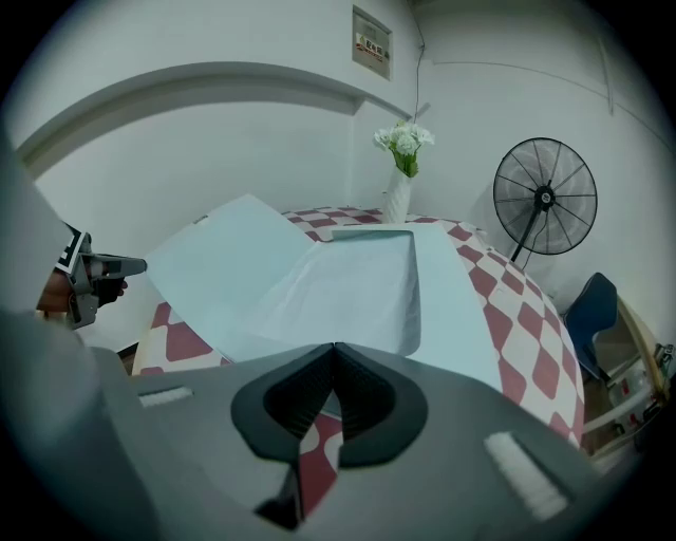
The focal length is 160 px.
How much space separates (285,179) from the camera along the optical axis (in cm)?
91.2

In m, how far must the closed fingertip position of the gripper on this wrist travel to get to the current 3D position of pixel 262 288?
0.201

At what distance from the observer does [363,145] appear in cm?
102.4

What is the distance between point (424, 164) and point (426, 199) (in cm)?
34.0

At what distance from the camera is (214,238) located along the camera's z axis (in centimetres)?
28.3

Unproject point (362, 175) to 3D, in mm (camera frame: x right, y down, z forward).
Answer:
(217, -735, 1177)

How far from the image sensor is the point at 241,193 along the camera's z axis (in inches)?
31.11

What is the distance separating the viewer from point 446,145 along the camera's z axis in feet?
3.424

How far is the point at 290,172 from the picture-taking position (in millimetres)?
915

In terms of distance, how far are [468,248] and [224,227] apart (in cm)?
65.3

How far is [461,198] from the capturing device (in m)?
1.156

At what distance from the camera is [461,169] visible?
105.1 centimetres

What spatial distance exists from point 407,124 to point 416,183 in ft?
4.496

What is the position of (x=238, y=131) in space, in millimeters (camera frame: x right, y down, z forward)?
(-507, -707, 607)

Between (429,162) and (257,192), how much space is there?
58.95 inches

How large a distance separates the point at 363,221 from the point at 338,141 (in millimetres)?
884

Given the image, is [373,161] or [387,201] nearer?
[387,201]

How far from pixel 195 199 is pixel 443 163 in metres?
1.861

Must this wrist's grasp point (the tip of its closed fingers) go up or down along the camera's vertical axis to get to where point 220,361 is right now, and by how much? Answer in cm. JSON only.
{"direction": "down", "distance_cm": 6.6}

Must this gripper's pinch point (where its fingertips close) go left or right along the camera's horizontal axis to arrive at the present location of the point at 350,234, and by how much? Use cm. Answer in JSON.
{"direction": "right", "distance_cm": 3.7}

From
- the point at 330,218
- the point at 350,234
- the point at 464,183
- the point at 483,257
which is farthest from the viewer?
the point at 464,183

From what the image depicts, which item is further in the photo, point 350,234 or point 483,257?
point 483,257

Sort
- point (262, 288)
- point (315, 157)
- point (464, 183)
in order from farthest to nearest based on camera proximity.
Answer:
point (464, 183) > point (315, 157) > point (262, 288)

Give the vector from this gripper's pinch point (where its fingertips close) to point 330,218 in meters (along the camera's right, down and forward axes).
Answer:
(-0.014, -0.232, 0.460)

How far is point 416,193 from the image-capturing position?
1446 millimetres

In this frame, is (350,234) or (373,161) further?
(373,161)

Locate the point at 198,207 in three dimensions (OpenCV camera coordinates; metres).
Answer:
(-0.729, -0.317, 0.667)
